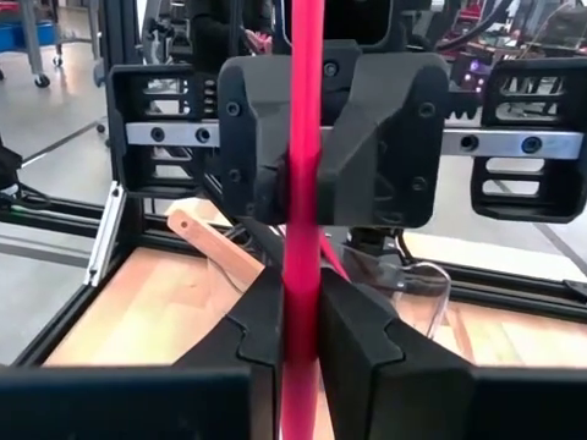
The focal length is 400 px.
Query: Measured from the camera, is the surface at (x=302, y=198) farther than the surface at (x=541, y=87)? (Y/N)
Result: N.
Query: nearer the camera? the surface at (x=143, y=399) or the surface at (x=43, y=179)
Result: The surface at (x=143, y=399) is the nearer one.
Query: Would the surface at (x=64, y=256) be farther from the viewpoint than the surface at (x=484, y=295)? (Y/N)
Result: Y.
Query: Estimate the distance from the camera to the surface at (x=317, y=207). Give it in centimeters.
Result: Close to 9.6 cm.
